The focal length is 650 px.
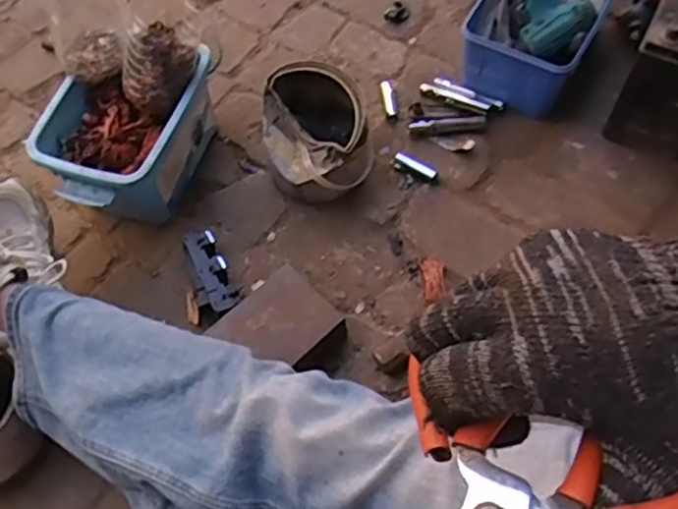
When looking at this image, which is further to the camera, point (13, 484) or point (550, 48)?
point (550, 48)

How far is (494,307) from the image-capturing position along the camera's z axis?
236 millimetres

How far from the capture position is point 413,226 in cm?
95.4

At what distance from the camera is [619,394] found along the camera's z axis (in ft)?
0.71

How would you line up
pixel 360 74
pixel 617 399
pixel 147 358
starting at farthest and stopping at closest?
pixel 360 74
pixel 147 358
pixel 617 399

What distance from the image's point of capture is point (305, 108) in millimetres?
982

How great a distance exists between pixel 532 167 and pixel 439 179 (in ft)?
0.45

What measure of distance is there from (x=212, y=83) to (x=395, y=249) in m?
0.42

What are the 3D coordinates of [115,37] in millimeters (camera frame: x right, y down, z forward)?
(-310, -301, 903)

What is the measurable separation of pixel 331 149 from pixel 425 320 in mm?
658

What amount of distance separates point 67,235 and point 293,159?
0.39m

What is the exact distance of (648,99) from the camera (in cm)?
89.8

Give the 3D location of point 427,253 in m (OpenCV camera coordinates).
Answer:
(0.128, -0.002, 0.941)

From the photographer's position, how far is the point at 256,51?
1092 mm

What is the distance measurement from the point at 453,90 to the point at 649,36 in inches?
11.27

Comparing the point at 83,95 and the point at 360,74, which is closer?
the point at 83,95

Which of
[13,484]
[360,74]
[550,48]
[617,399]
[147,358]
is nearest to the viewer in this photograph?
[617,399]

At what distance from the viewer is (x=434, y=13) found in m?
1.08

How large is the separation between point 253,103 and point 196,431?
0.59 metres

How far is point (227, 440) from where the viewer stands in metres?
0.58

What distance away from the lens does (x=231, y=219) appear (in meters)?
0.98

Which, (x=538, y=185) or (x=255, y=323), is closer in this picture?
(x=255, y=323)

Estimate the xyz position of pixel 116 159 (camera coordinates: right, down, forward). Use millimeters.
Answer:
(-307, -131, 898)
